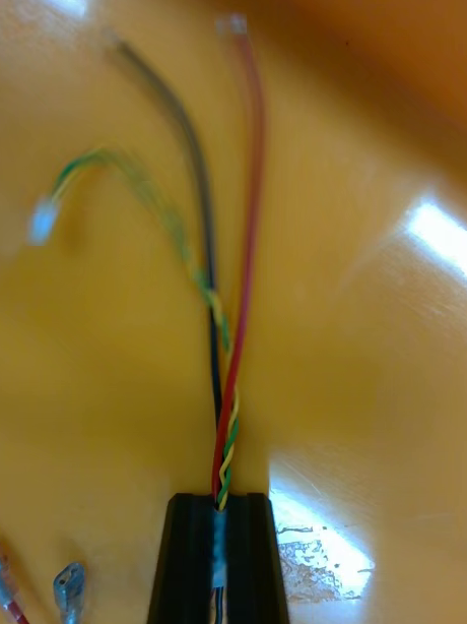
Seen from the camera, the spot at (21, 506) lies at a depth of 9.9 centimeters.
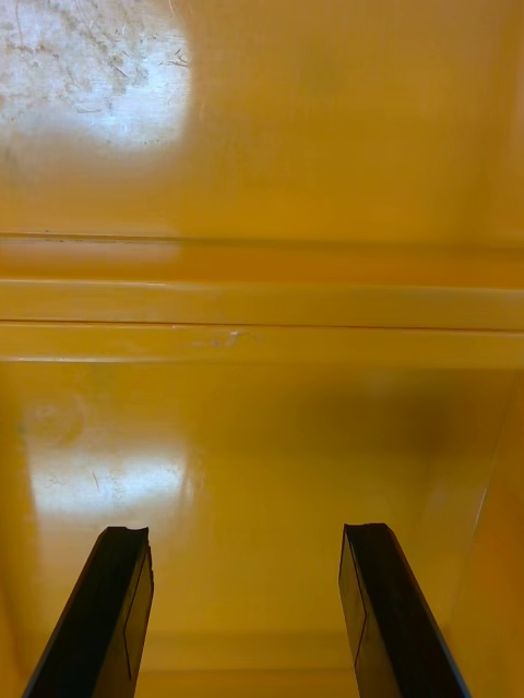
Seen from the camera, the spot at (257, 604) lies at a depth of 28.3 centimeters.
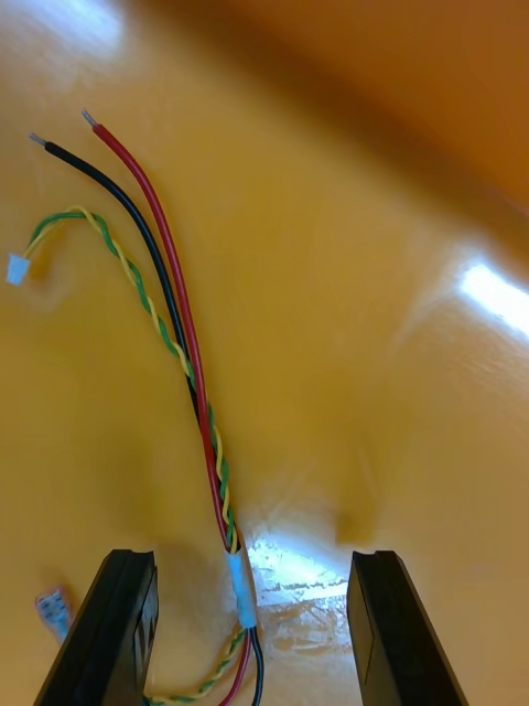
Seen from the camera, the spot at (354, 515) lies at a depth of 10.9 centimeters.
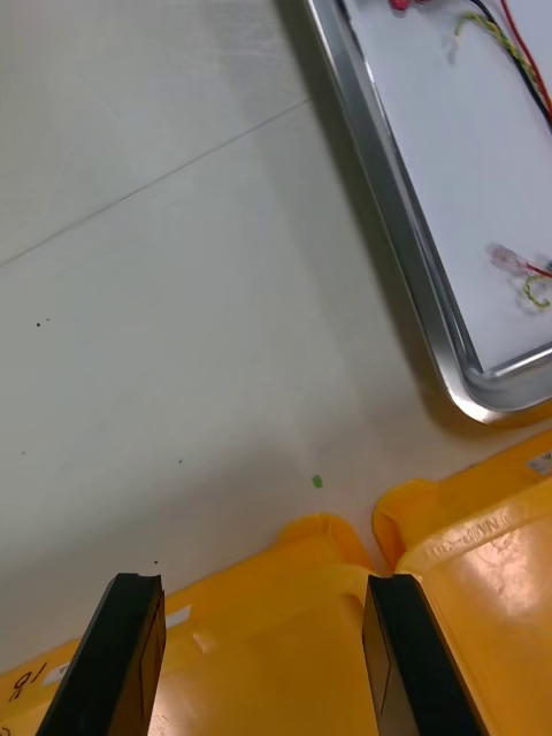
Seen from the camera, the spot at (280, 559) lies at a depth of 25.5 centimeters.
